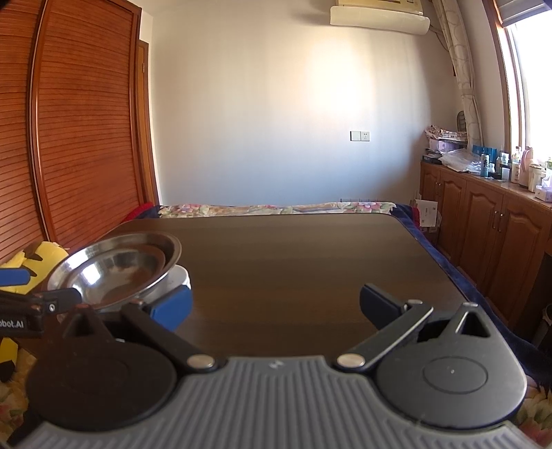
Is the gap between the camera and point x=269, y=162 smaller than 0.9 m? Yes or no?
No.
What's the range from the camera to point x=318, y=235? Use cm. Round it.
Roughly 45 cm.
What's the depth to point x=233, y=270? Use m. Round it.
0.35 m.
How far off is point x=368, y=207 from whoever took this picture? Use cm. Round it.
Its depth is about 141 cm.
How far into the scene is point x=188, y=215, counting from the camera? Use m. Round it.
It's 1.42 m away.
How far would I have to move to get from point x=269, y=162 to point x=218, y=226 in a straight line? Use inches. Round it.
Somewhere around 69 in.
